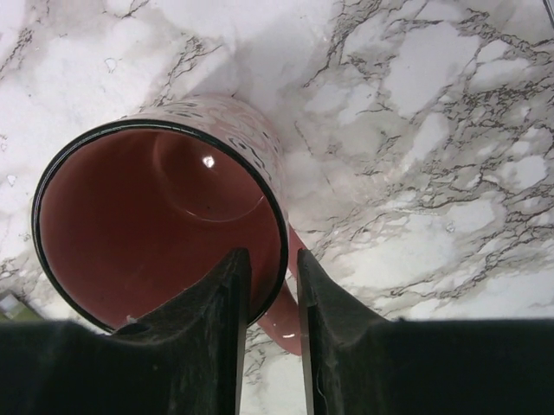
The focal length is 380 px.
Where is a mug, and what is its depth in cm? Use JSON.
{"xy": [160, 194], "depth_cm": 22.4}
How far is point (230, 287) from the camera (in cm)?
10.1
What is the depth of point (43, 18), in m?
0.207
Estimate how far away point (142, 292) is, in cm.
16.0
